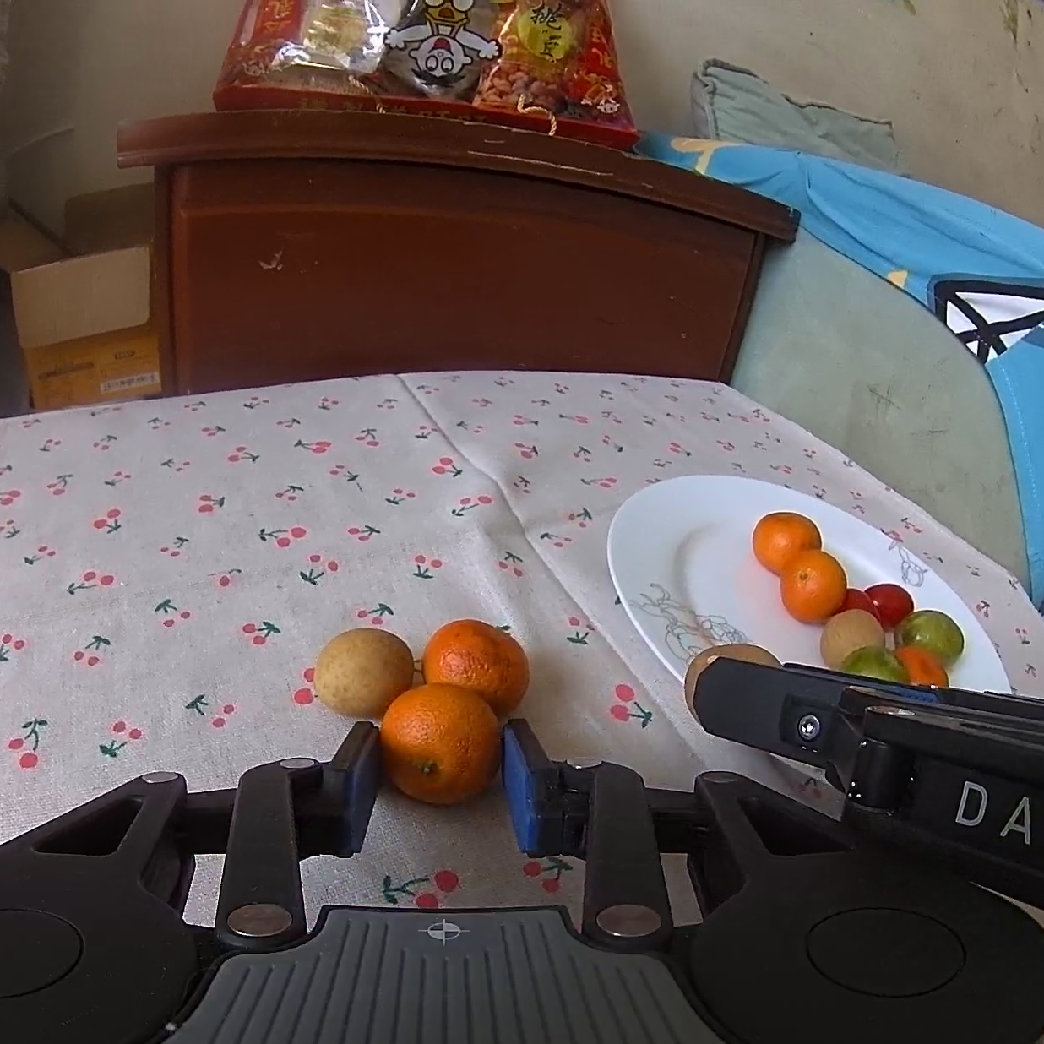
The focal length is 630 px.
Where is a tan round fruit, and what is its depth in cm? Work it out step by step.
Pixel: (362, 669)
Edges: (315, 670), (413, 675)
Span in pixels = sqrt((413 - 315)**2 + (675 - 670)**2) = 98 px
Real span ~ 2.7 cm
Depth = focal length * real span / span in pixels = 630 * 2.7 / 98 = 17.4 cm
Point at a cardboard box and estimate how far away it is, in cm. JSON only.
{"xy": [81, 295], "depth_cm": 39.9}
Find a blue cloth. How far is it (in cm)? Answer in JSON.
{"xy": [865, 211], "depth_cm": 32.1}
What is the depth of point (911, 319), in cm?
31.2
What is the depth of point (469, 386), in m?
0.37
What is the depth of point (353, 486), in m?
0.27
